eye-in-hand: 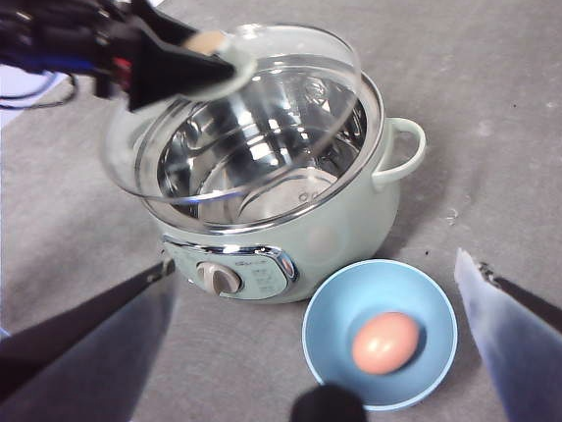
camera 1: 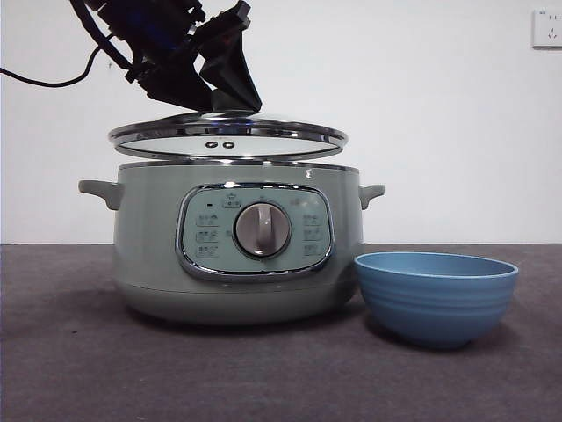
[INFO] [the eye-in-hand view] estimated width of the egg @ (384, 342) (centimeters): 6
